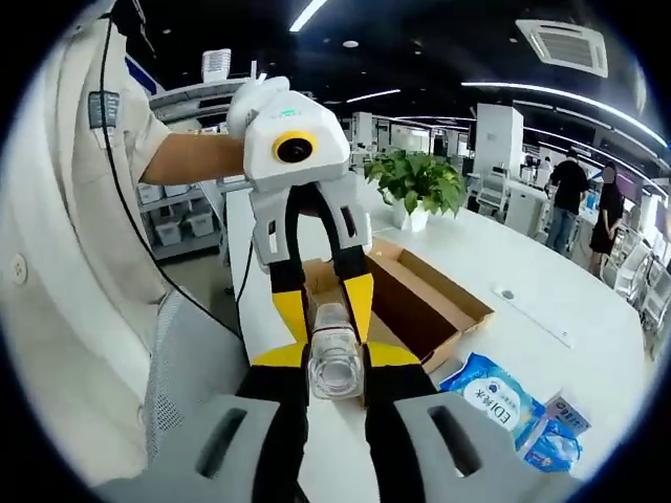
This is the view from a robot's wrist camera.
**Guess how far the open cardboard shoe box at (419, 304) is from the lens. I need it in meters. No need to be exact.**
0.34 m.

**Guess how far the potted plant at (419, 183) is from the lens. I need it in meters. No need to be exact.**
0.68 m.

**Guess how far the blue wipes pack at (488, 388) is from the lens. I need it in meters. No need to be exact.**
0.22 m.

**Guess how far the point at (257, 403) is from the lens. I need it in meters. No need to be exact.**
0.05 m.

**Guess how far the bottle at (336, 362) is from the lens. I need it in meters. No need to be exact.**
0.10 m.

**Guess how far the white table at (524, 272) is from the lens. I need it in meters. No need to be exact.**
0.52 m.

